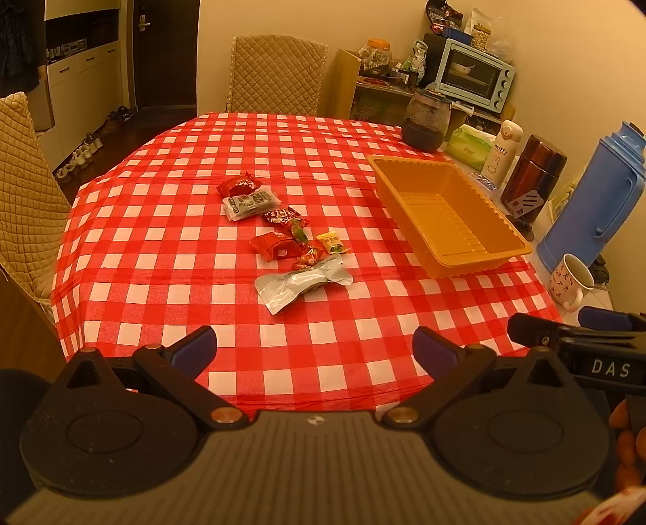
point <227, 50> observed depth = 1.215 metres.
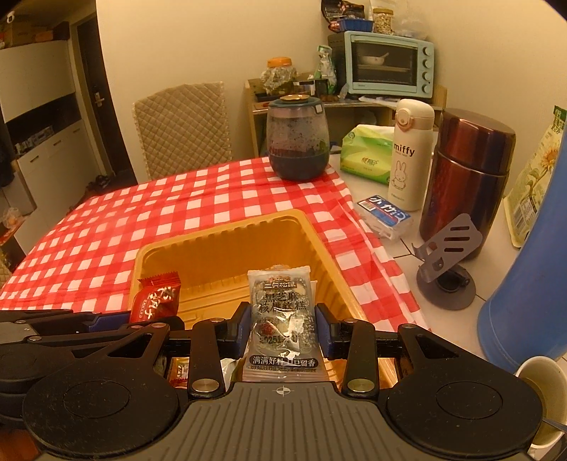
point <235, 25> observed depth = 0.935 metres.
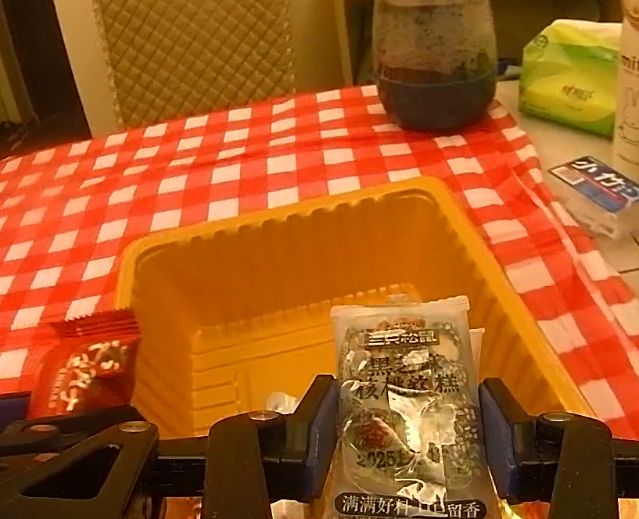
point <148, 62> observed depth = 1.194 metres.
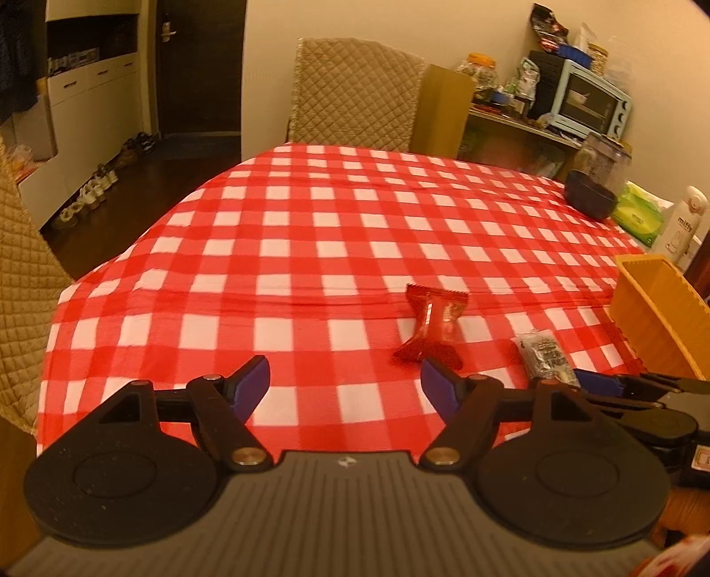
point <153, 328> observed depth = 0.215 metres.
